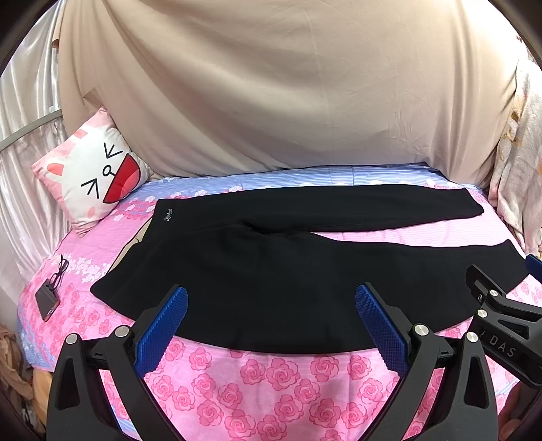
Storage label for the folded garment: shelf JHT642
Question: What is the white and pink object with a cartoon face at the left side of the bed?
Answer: A pillow

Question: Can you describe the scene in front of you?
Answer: A black long-sleeved garment is spread out on a bed covered with a pink rose-patterned sheet. A cartoon pillow and a small dark device with a cord lie on the left, and a large beige cloth hangs behind the bed. Black gripper parts are visible at the bottom and right of the view.

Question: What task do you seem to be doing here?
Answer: I seem to be folding or arranging a black garment laid out on a bed.

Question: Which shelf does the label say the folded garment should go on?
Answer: The folded garment should go on shelf JHT642.

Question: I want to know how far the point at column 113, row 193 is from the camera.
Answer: Somewhere near 0.542 m.

